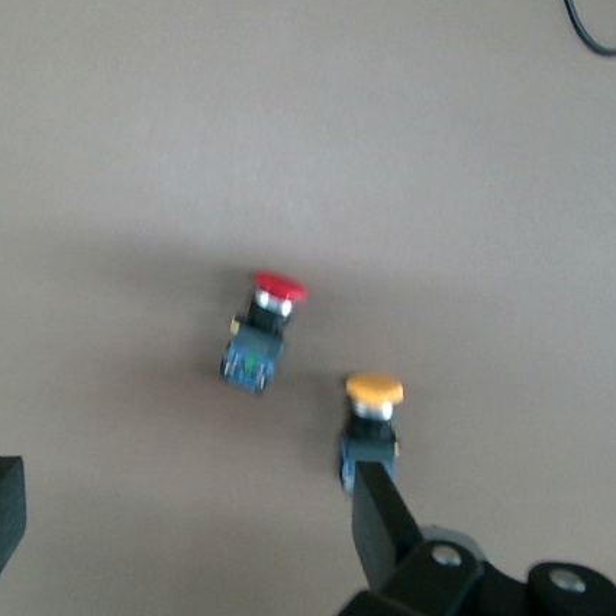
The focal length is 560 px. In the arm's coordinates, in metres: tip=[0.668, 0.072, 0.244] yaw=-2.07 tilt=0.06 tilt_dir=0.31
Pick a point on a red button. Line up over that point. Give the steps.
Red button: at (260, 326)
Going straight down, the gripper lands at: (229, 328)
Gap right in the image ≈ 0.022 m
Gap up in the image ≈ 0.004 m
Image right, in the arm's axes = (cos(yaw), sin(yaw)) = (cos(-2.07), sin(-2.07)) = (-0.479, -0.878)
Image up, in the arm's axes = (-sin(yaw), cos(yaw)) = (0.878, -0.479)
Move = gap right · image right + gap up · image up = 0.022 · (-0.479, -0.878) + 0.004 · (0.878, -0.479) = (-0.007, -0.021) m
Target = tip + move = (0.668, 0.072) + (-0.007, -0.021) = (0.661, 0.051) m
Length of the move = √((-0.007)² + (-0.021)²) = 0.022 m
Lined up already (within 0.02 m)? 0.022 ≥ 0.02, so no
